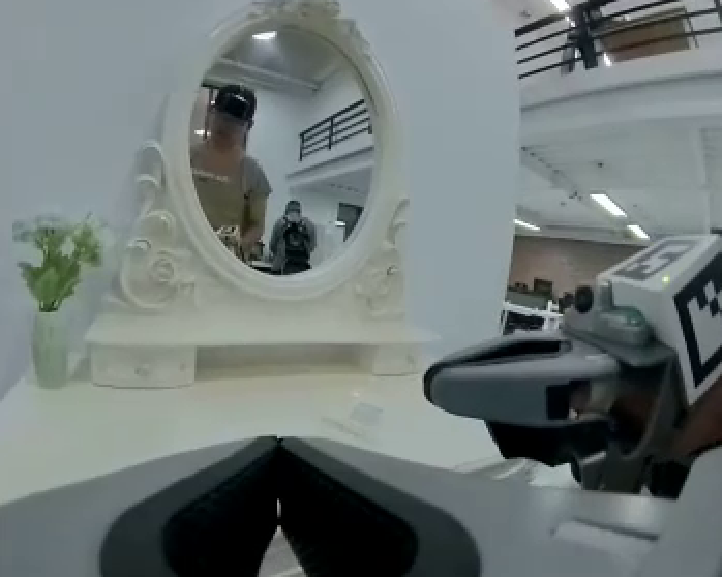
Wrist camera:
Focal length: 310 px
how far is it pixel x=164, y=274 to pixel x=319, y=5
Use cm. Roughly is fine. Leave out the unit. 70
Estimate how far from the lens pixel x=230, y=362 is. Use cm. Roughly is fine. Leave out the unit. 59
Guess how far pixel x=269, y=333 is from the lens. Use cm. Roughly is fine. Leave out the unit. 56
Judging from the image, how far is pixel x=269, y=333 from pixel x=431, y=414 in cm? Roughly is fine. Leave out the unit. 34
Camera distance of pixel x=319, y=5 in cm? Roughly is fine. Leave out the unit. 57
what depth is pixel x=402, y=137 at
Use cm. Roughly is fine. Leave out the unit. 79
